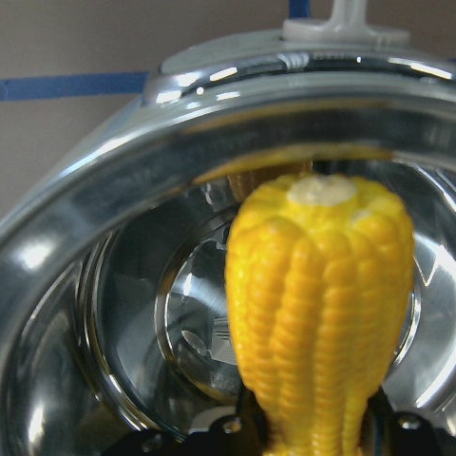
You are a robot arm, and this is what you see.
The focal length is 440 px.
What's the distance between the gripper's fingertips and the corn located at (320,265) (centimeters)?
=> The corn located at (320,265) is located 7.9 centimeters from the end effector's fingertips.
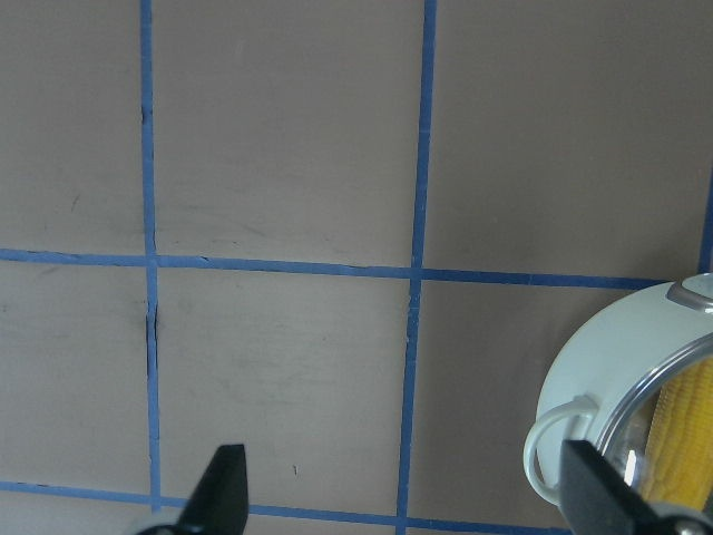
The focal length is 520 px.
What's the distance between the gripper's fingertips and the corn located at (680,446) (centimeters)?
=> The corn located at (680,446) is located 30.2 centimeters from the end effector's fingertips.
